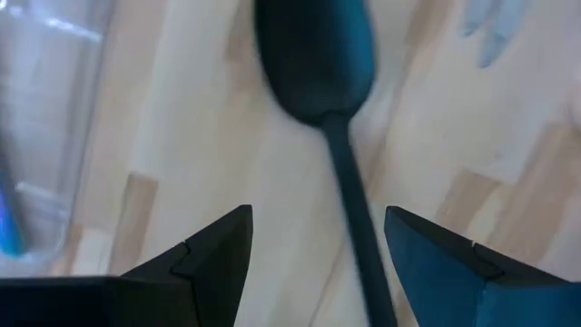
Is the gripper pointing at the handle at pixel 353,209 tightly enough, meaning within 2.6 cm?
Answer: No.
how much further does the gripper need to advance to be level with the handle at pixel 353,209
Answer in cm.
Answer: About 8.9 cm.
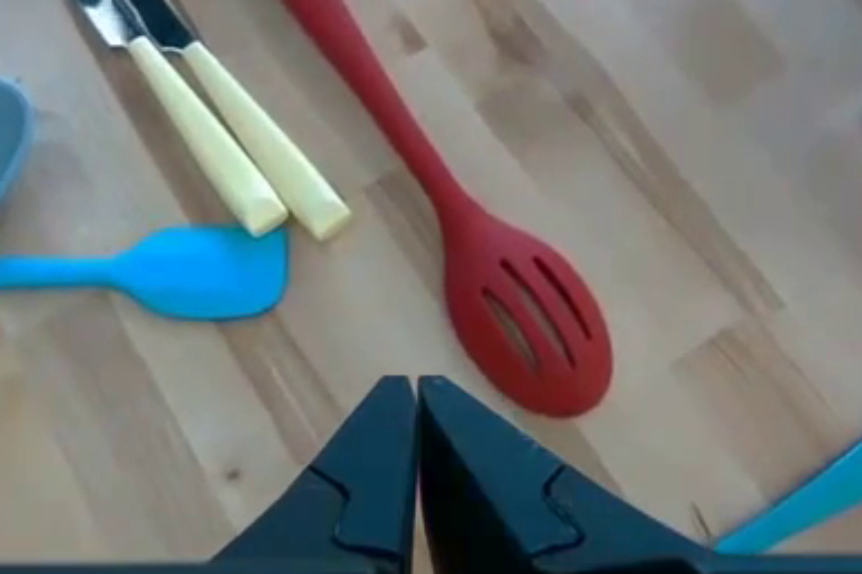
Is the gripper pointing at the blue spatula at pixel 128,273 tightly enough, meaning within 4.6 cm?
Answer: No.
how much further does the gripper need to advance to be level with the blue spatula at pixel 128,273
Answer in cm.
Answer: About 18.0 cm.
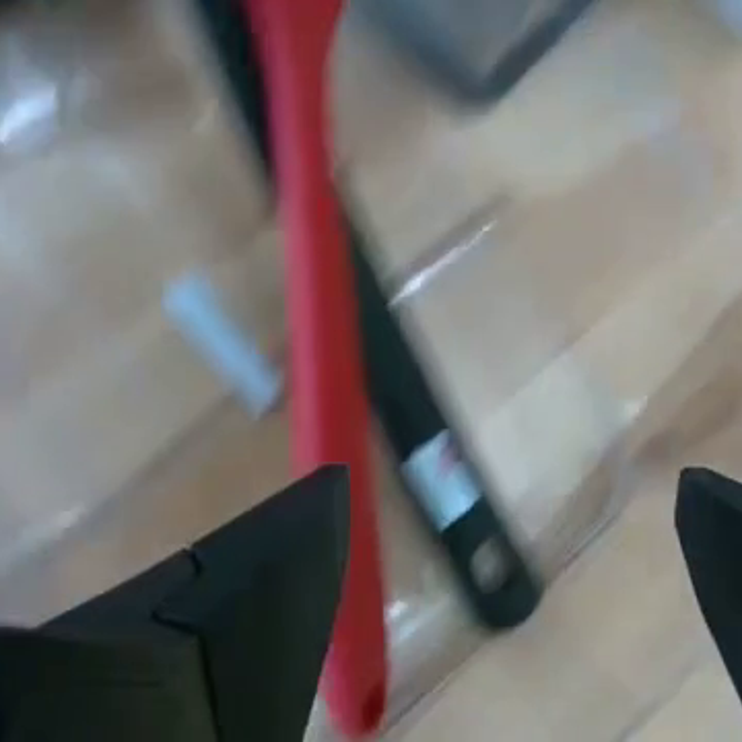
how much further does the gripper need to advance to be level with the red handle at pixel 312,328
Answer in cm.
Answer: About 6.0 cm.
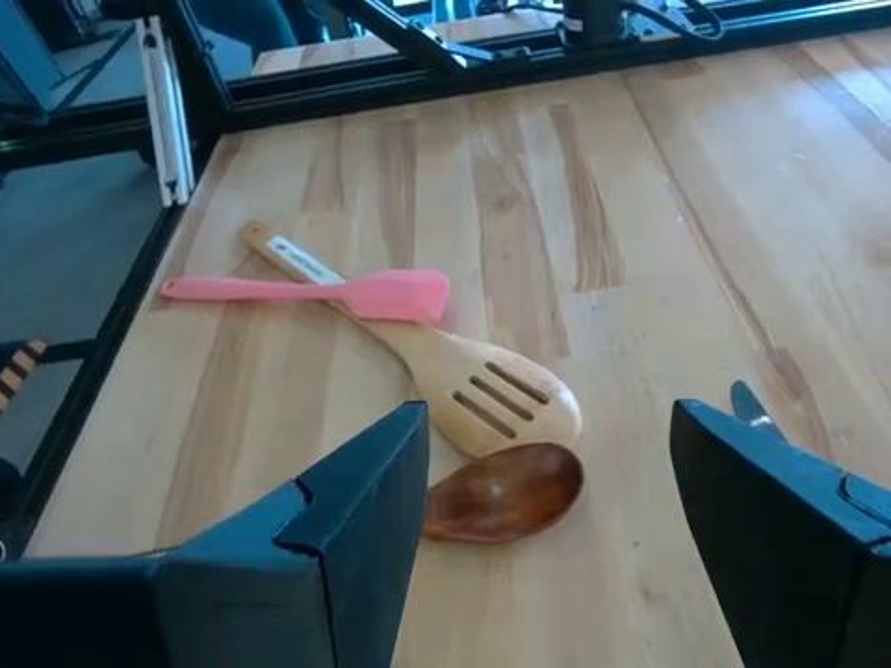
how much further does the gripper need to advance to be level with the slotted spatula at pixel 487,398
Answer in cm.
Answer: About 17.8 cm.
